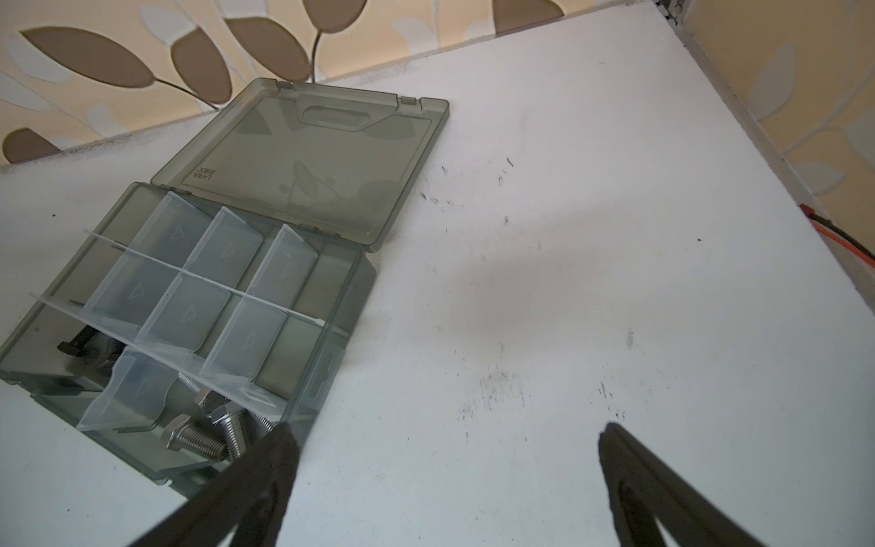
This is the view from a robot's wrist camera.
Input: Measuring how far the silver nut at (168, 437) is from the box lid, with the tape's end hooked on the box lid, which way does the tape run across the photo: left or right?
Output: left
Input: Flicking between left and right images of a stereo camera here, which would appear to jump more: the silver nut at (168, 437) or the box lid?
Output: the silver nut
Input: Using a depth slice that isolates whichever of the box lid and the silver nut at (168, 437) is nearer, would the slice exclude the silver nut at (168, 437)?
Output: no
Input: Looking from the camera, where would a wedge on the box lid stop it from drifting sideways into the silver nut at (168, 437), left or right?
Output: left
Input: Reading the picture downward from its upper edge, which comes last, the box lid or the silver nut at (168, 437)?
Output: the silver nut
